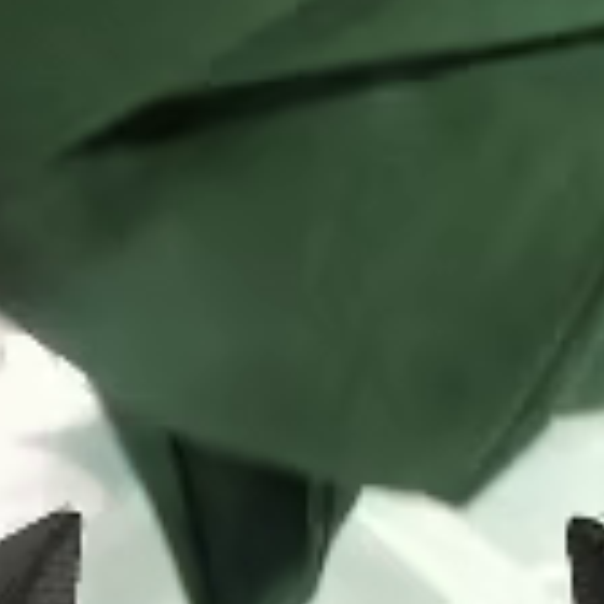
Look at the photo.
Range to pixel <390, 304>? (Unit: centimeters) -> 25.8
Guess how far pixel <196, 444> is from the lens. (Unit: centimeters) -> 24.9
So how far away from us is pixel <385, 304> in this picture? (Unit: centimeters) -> 25.7
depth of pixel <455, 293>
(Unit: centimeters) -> 26.6
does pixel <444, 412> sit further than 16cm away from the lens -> Yes.
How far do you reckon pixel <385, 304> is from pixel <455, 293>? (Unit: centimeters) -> 1.7
